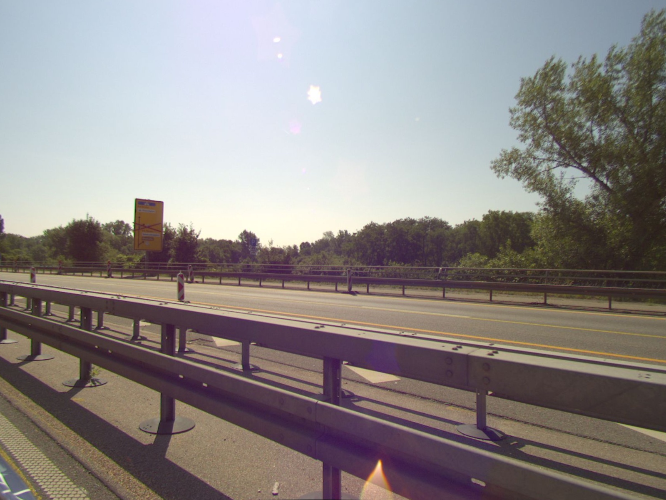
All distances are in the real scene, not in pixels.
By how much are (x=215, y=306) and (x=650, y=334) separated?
42.7ft

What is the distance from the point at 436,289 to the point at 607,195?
8.67 m

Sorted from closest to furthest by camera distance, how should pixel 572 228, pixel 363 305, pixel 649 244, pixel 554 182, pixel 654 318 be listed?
pixel 654 318 < pixel 363 305 < pixel 649 244 < pixel 572 228 < pixel 554 182

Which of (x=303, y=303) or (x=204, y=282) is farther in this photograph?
(x=204, y=282)

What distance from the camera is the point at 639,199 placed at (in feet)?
59.5

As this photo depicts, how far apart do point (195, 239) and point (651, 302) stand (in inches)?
1401

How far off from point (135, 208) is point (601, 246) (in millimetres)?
39114

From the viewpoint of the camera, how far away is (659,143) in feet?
61.0

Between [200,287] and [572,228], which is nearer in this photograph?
[572,228]

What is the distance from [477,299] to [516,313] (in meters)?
3.89

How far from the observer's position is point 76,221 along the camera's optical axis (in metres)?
51.0

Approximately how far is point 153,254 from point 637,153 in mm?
42714

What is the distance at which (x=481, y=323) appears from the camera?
1174cm

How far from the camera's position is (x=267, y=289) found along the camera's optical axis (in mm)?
22526

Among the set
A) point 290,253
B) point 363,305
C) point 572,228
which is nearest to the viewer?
point 363,305

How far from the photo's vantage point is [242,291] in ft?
69.6

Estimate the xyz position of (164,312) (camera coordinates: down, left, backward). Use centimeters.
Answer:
(206, 570, -1383)

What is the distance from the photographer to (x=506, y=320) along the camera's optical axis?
1213 cm

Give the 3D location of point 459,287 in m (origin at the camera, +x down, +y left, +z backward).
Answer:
(1.53, -5.25, -17.53)

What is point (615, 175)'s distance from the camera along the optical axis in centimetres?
1984

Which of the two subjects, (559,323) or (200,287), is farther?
(200,287)

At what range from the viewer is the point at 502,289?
648 inches

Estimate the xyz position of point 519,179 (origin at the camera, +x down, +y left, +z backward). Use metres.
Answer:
(-4.02, -10.94, -24.89)
